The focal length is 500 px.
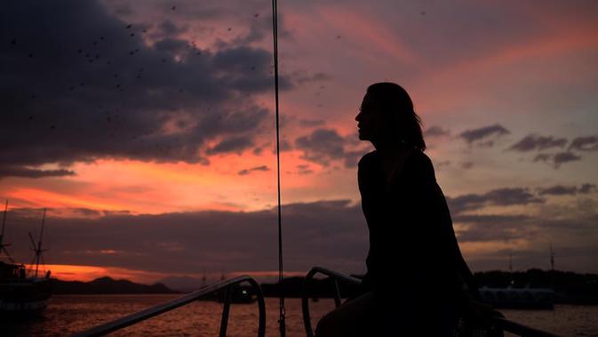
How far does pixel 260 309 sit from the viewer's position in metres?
4.12

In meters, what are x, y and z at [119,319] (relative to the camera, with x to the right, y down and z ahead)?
(-0.58, 0.49, 1.62)

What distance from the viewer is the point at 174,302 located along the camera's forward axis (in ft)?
6.81

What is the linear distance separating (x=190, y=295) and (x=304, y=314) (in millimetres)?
2446

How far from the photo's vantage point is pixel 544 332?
1.59 meters

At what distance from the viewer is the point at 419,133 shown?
2.49 meters

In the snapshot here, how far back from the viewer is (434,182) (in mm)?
2270

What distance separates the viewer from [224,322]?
366cm

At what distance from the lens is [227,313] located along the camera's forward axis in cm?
359

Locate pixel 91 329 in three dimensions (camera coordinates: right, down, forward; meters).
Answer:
(-0.60, 0.47, 1.46)

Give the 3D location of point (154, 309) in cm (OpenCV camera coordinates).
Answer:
(-53, 52, 184)

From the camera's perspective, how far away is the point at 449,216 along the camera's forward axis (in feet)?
7.43

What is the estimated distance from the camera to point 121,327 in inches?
65.3

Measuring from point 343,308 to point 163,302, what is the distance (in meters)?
0.80
